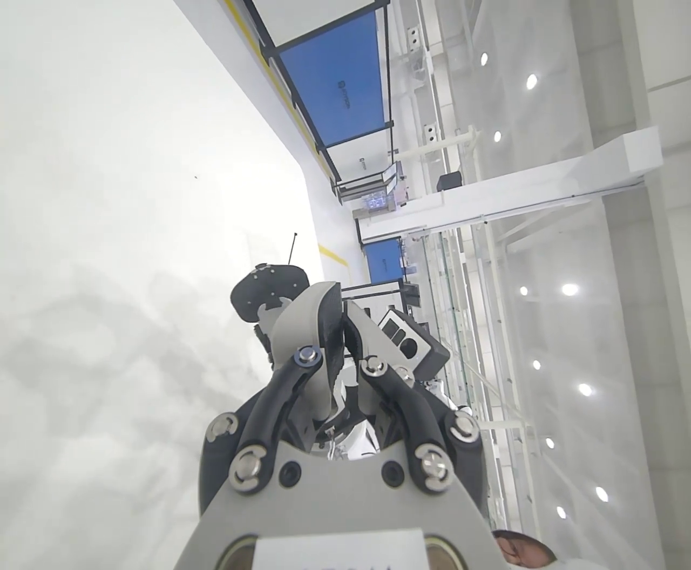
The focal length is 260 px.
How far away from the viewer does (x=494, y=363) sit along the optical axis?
14.145 ft

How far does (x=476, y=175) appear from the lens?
3727 mm

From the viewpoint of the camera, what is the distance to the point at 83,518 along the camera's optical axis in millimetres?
136

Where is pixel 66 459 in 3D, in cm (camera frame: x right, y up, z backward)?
(-16.2, -9.2, -13.6)

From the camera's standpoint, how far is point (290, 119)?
2.26 m

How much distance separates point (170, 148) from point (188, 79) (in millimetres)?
116

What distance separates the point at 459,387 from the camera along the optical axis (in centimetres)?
460.9

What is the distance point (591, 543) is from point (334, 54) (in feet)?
20.41

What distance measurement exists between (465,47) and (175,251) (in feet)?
18.12

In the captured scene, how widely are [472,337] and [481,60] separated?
436.0 cm

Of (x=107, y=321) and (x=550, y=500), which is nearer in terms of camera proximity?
(x=107, y=321)

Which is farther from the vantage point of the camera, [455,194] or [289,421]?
[455,194]

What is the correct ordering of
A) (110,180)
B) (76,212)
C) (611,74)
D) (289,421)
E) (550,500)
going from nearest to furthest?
(289,421)
(76,212)
(110,180)
(611,74)
(550,500)

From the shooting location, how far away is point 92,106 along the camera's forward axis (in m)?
0.18

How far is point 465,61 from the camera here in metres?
3.67

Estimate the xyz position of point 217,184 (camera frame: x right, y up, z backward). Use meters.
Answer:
(-0.162, 0.151, -0.311)

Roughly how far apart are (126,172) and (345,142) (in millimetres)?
3339

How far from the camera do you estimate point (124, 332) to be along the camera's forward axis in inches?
7.11

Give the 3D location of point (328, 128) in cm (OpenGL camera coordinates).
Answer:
(-15.6, 191.9, -268.0)

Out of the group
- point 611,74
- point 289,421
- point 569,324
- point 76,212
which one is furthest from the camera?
point 569,324

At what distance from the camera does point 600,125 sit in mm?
2299

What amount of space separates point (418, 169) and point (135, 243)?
15.038ft
